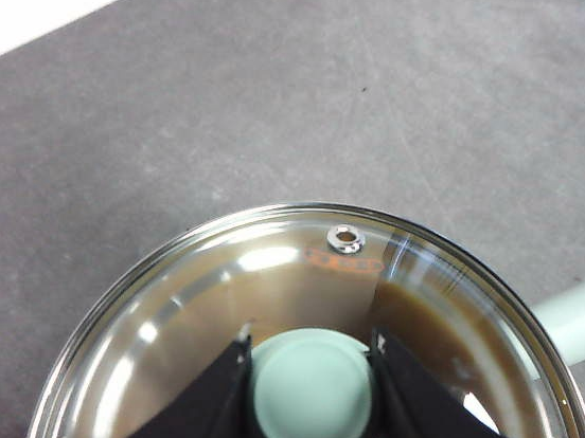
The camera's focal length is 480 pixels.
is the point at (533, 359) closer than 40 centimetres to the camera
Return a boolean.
True
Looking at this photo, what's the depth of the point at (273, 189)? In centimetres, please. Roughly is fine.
39
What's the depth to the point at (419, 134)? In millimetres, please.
433
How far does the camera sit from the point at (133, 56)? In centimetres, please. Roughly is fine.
49
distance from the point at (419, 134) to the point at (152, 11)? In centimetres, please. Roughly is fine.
32
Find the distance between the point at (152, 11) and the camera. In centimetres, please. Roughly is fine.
53
